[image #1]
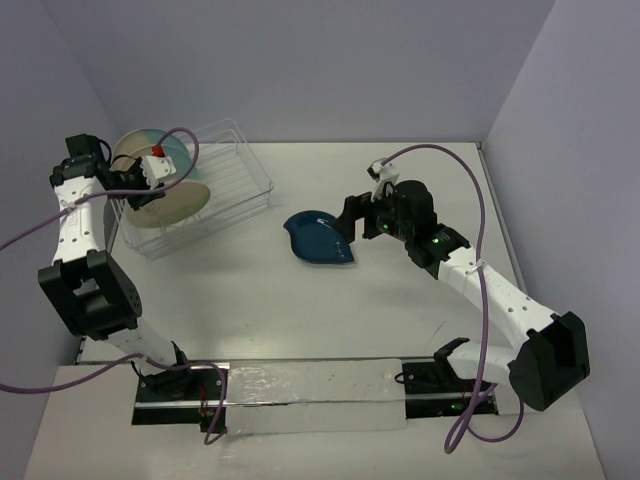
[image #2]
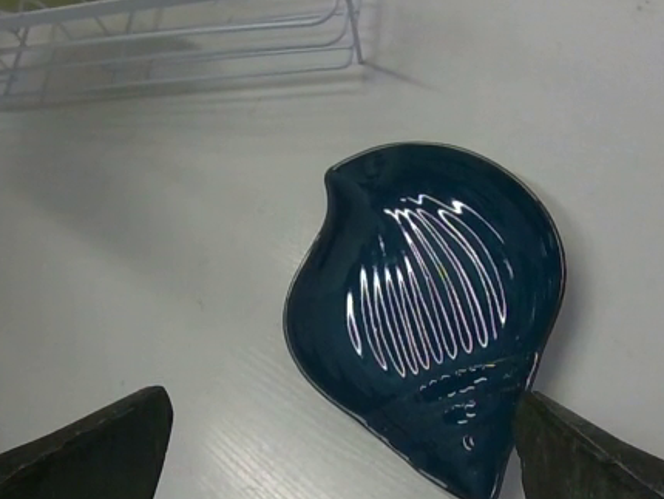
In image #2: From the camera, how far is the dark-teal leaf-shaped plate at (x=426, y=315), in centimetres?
33.3 cm

